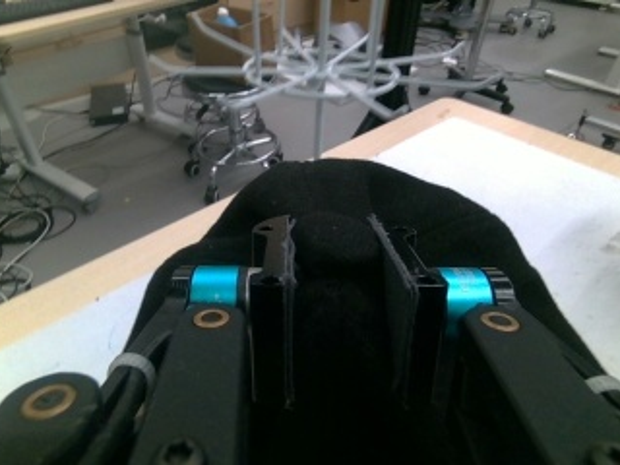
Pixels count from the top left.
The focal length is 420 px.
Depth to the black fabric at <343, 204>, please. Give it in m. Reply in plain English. The black fabric at <343, 204> lies at roughly 0.146 m from the camera.
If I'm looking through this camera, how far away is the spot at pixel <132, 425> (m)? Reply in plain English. The spot at pixel <132, 425> has a depth from the camera of 0.056 m.
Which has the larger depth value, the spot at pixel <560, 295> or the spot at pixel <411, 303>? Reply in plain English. Between the spot at pixel <560, 295> and the spot at pixel <411, 303>, the greater distance from the camera belongs to the spot at pixel <560, 295>.
